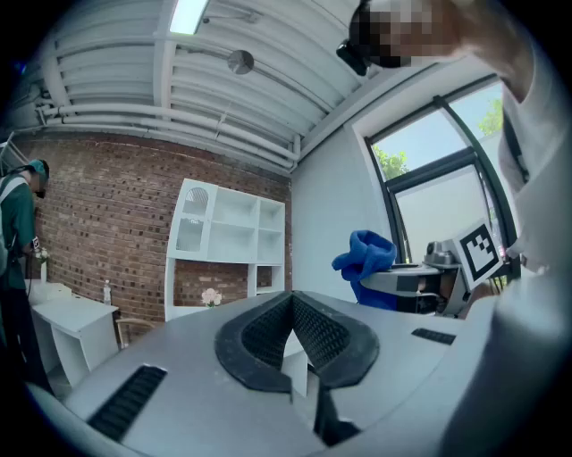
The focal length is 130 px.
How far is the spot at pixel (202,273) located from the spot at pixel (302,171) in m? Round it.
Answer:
1.7 meters
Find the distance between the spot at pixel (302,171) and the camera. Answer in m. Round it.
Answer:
1.8 meters
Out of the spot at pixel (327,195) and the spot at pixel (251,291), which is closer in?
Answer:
the spot at pixel (251,291)
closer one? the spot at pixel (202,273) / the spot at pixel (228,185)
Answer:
the spot at pixel (202,273)
